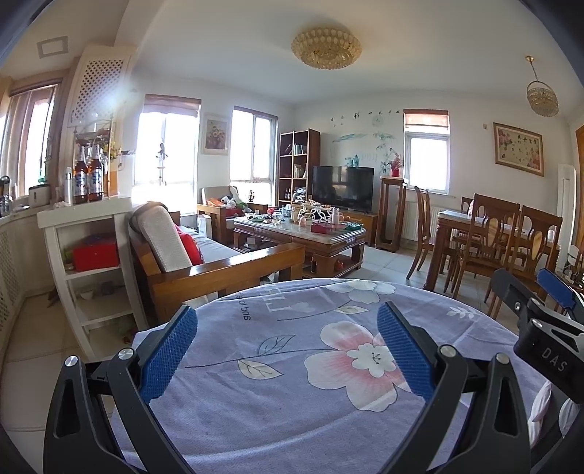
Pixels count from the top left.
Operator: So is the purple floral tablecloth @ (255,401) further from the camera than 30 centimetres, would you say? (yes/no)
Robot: No
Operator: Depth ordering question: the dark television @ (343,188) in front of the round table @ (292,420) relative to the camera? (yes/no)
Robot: No
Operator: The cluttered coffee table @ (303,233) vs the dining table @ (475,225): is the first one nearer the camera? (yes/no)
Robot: No
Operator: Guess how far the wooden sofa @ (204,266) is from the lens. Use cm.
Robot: 93.0
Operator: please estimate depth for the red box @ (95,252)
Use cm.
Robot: 72.6
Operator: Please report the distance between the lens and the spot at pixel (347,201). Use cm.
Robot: 383.5
